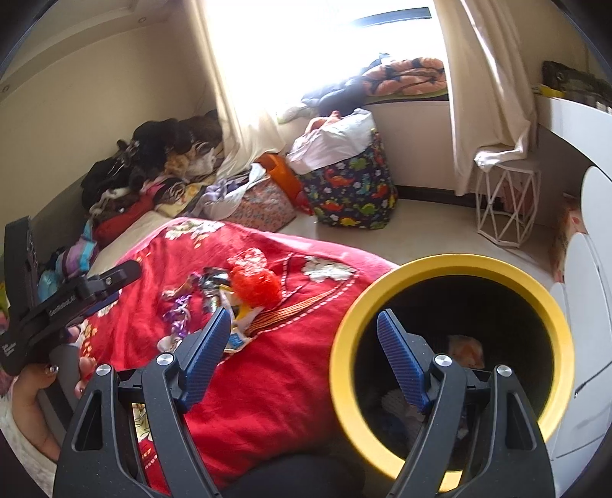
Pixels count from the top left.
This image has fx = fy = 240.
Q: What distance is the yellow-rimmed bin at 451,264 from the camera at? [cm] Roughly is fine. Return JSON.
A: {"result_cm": 26}
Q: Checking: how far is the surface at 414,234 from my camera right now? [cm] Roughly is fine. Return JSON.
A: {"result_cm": 115}
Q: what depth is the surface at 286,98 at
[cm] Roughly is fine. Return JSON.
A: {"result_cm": 169}
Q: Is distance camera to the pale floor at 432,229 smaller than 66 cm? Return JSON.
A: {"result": false}
